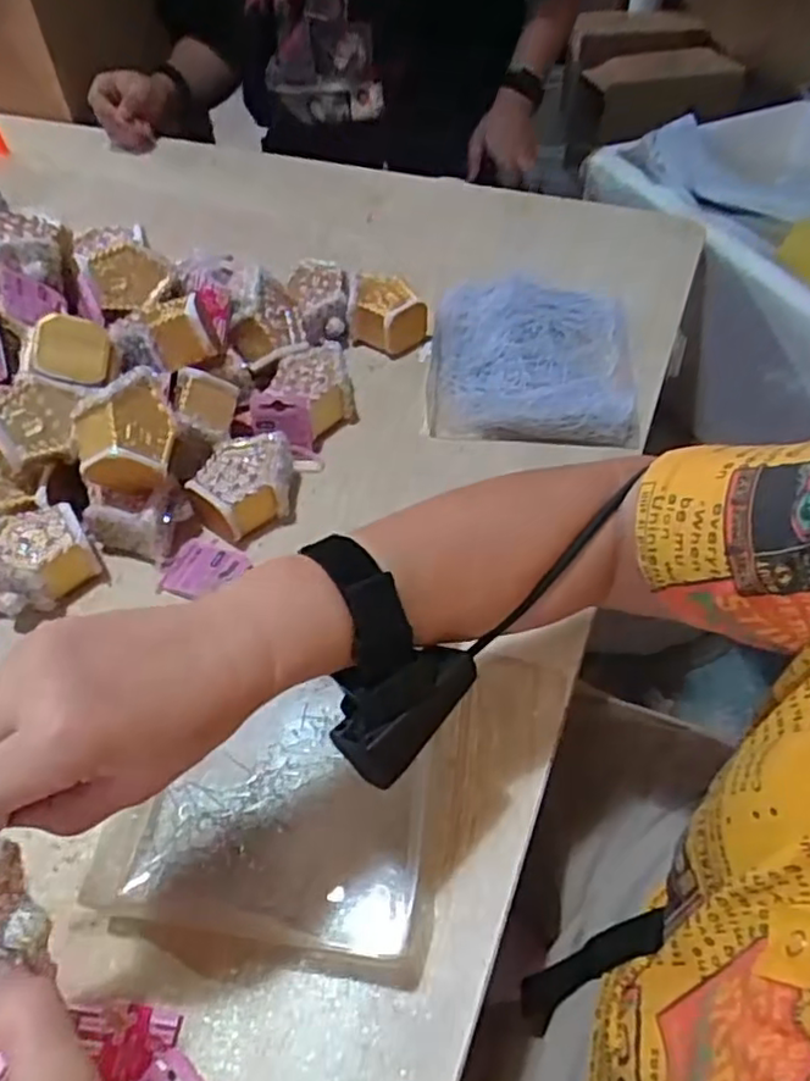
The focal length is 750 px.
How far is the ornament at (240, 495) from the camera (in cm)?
57.7
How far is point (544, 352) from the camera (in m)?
0.673
